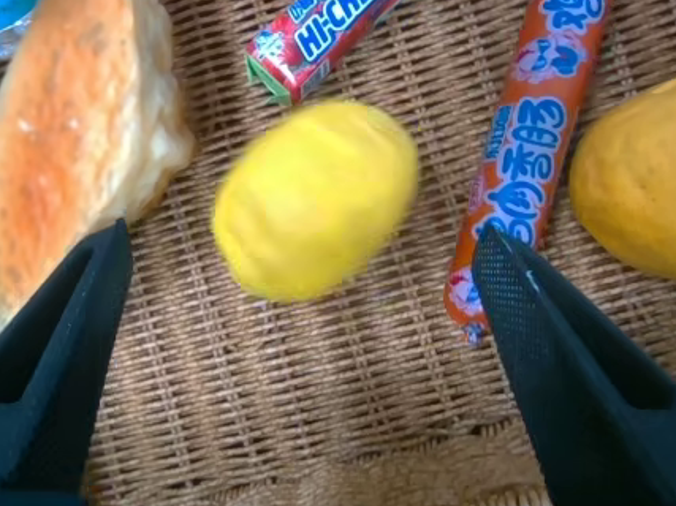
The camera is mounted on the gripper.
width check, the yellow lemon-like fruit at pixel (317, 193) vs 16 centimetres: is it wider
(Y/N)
N

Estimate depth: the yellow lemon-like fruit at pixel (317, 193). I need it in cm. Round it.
about 17 centimetres

